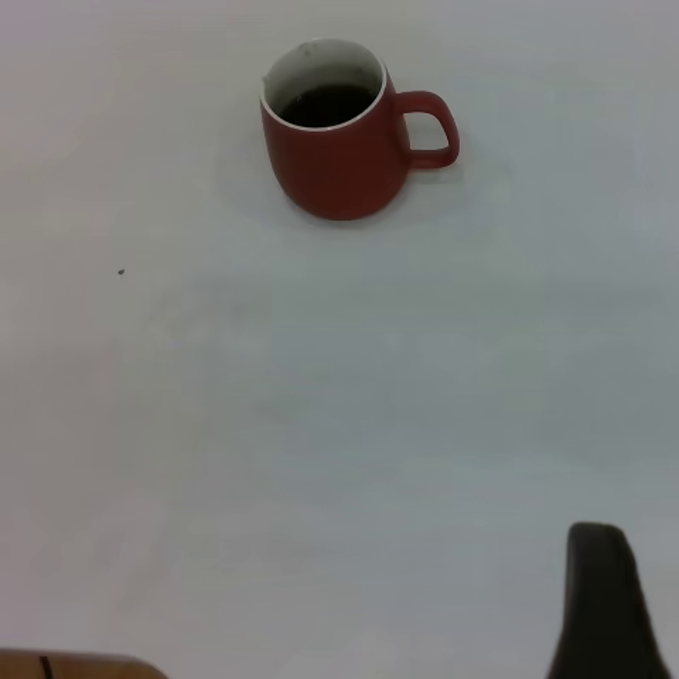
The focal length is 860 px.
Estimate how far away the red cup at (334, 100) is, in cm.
55.9
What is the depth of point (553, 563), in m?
0.478
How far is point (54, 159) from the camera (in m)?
0.634
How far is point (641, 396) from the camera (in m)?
0.527
